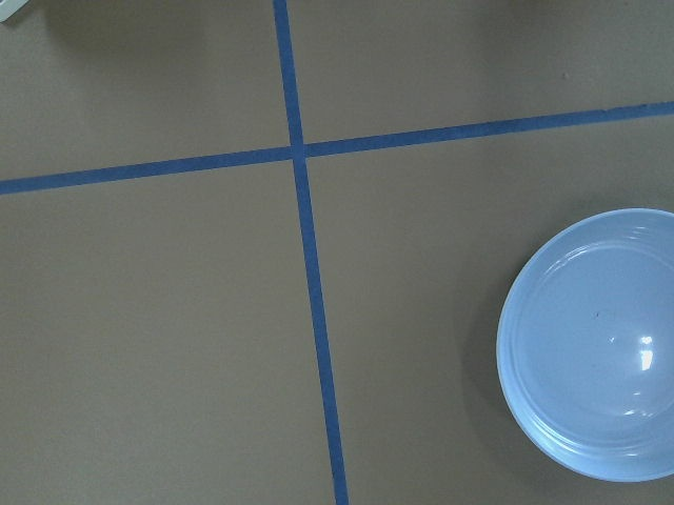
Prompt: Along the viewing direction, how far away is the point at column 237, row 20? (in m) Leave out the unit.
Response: 0.357

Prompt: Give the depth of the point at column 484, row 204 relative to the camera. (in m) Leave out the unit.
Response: 0.370

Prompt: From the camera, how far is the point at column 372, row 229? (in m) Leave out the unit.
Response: 0.368

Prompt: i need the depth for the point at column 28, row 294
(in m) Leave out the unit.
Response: 0.364

